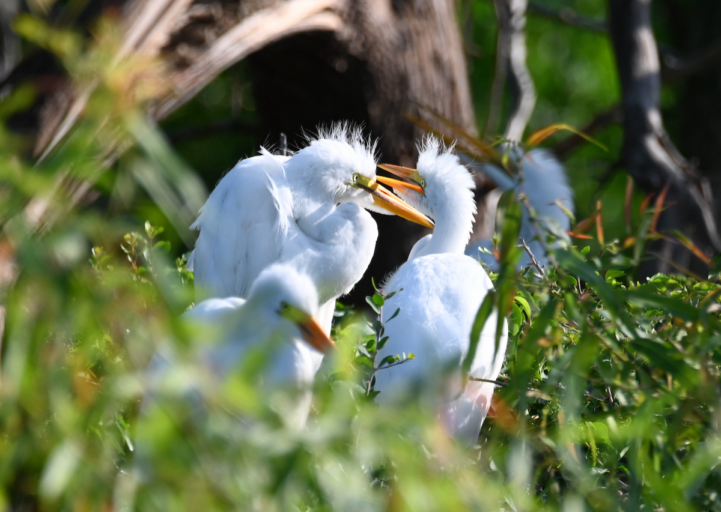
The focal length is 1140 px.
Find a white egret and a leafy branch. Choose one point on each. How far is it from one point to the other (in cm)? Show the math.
White egret: at (440, 299), depth ≈ 139.3 cm
Leafy branch: at (380, 340), depth ≈ 125.5 cm
Offset in the image plane ≈ 8.5 cm
Depth offset = 139.3 - 125.5 = 13.8 cm
Total distance = √(offset in the image plane² + depth offset²) = √(8.5² + 13.8²) = 16.2 cm
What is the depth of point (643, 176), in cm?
205.4
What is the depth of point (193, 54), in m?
2.006
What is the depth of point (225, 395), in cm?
91.7
